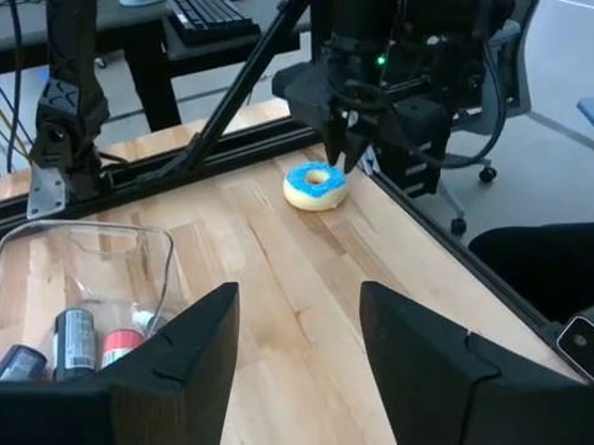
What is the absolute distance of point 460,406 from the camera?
0.212ft

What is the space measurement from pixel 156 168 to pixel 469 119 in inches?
47.17

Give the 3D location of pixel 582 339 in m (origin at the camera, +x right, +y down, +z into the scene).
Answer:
(0.224, 0.092, 0.330)

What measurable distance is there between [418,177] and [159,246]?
49.5 centimetres

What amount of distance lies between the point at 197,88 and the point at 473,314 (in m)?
2.530

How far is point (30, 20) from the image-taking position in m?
0.713

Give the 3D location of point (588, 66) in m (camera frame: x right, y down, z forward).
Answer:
(1.787, -0.963, 2.600)

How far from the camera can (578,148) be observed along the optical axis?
1.982 meters

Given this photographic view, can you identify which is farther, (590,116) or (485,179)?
(485,179)

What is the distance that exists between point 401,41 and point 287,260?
0.250 metres

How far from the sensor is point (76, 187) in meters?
0.495

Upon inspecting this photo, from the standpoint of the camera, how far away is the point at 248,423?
320 mm

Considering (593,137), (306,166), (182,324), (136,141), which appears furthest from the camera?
(593,137)

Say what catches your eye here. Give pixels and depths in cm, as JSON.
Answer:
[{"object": "wooden table", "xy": [286, 272], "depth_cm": 43.8}]

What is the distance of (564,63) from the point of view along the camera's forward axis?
8.724 ft

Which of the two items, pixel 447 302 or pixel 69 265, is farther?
pixel 69 265

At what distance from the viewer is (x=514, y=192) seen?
1.773 meters

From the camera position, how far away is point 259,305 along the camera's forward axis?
40.6cm
